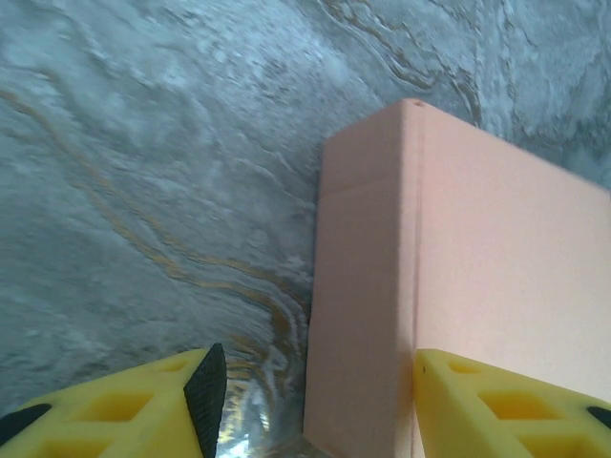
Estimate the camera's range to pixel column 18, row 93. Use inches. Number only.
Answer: 3.3
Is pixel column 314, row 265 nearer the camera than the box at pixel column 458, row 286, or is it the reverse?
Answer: box at pixel column 458, row 286
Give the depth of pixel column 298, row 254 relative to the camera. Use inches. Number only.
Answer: 4.9
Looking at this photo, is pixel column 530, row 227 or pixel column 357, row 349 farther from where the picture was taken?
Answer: pixel column 530, row 227
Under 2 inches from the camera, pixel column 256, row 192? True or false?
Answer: False.
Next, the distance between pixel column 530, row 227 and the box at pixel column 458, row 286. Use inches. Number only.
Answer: 1.9
